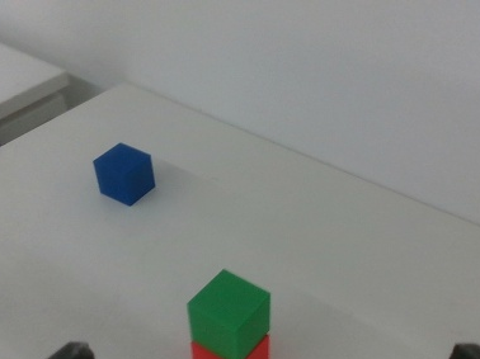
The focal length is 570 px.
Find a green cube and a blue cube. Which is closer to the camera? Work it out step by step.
Green cube: at (230, 307), depth ≈ 46.6 cm
Blue cube: at (123, 173), depth ≈ 67.6 cm
Comparison: 46.6 < 67.6
Closer: green cube
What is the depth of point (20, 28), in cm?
105.2
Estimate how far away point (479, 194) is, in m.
0.67
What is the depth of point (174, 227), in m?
0.69
